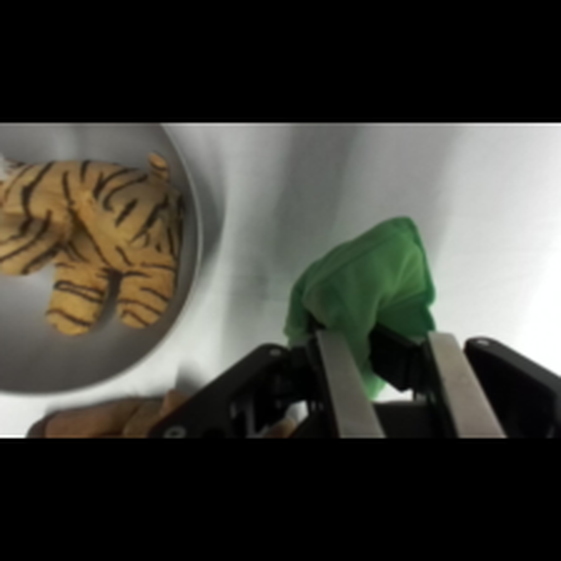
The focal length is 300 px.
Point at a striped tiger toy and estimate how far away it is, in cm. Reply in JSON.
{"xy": [111, 231], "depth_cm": 12.2}
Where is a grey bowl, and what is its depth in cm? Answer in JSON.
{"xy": [33, 356], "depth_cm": 17.2}
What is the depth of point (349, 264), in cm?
12.7
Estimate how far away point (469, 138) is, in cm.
19.6
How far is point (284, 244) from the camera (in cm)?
20.4
